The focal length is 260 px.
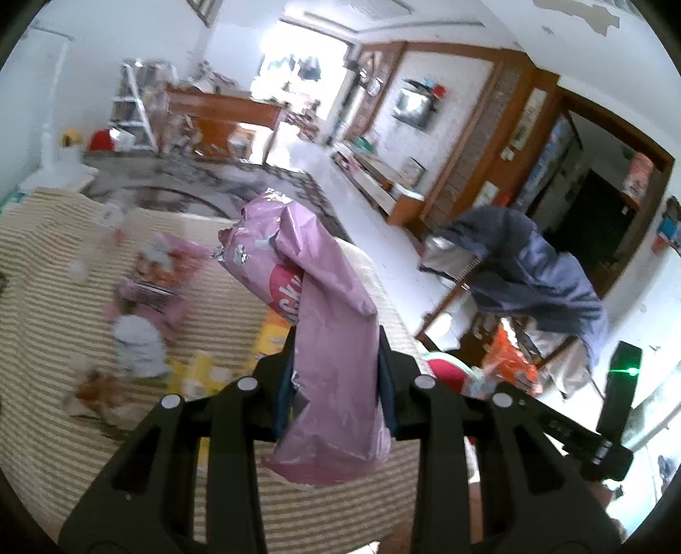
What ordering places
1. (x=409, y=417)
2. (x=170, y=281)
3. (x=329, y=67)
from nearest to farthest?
(x=409, y=417), (x=170, y=281), (x=329, y=67)

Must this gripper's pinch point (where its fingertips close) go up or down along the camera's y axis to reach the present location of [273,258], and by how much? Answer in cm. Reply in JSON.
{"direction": "up", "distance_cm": 3.9}

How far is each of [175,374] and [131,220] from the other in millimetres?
312

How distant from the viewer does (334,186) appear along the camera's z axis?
121.24 inches

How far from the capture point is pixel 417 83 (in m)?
2.646

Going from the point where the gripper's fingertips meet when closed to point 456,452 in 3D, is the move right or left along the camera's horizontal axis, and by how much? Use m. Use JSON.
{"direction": "right", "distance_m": 0.028}

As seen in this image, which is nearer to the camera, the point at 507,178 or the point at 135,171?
the point at 135,171

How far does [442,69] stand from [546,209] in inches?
84.79

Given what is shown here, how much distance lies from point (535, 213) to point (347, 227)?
7.001 feet

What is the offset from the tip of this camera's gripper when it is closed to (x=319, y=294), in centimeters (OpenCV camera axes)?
(-0.8, -2.3, -2.0)

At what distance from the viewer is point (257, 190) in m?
0.601

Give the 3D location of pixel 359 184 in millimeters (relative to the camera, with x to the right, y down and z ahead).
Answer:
(254, -1068, 3250)

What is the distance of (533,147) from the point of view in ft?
5.405

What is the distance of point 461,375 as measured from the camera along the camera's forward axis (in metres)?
0.519

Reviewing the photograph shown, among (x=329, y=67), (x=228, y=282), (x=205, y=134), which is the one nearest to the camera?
(x=228, y=282)

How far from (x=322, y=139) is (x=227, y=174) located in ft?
15.268

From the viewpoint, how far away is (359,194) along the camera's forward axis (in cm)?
317.0

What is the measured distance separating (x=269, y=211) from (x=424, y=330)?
2.606ft

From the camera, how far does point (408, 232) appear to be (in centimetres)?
282.2

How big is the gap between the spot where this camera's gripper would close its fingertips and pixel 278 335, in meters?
0.164

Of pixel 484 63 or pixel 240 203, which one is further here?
pixel 484 63

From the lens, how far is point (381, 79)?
134.07 inches

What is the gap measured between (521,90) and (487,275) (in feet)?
7.447

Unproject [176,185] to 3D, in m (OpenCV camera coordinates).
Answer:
(-0.368, -0.185, 0.490)

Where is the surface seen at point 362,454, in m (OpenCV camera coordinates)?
(0.008, 0.064, 0.073)

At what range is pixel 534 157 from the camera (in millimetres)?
1708
